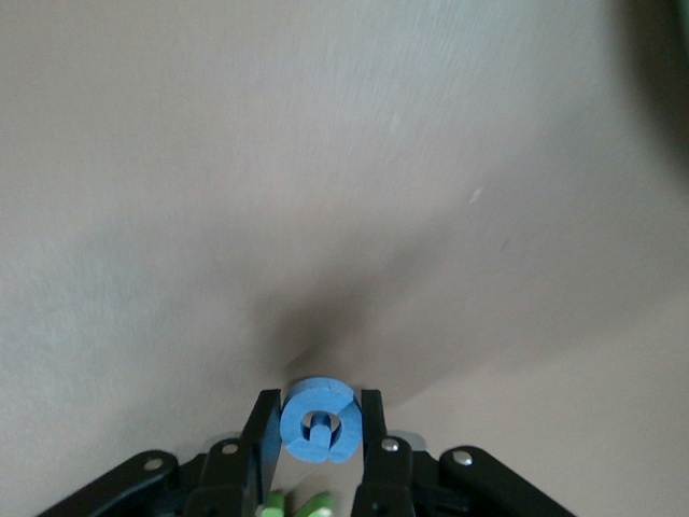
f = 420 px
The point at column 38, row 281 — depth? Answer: Approx. 15.4 cm
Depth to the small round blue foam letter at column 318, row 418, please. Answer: Approx. 14.7 cm
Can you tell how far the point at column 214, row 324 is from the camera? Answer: Approx. 16.1 cm
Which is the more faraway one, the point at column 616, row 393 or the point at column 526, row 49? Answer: The point at column 616, row 393
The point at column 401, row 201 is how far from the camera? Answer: Approx. 15.6 cm
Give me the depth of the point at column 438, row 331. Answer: Approx. 16.8 cm
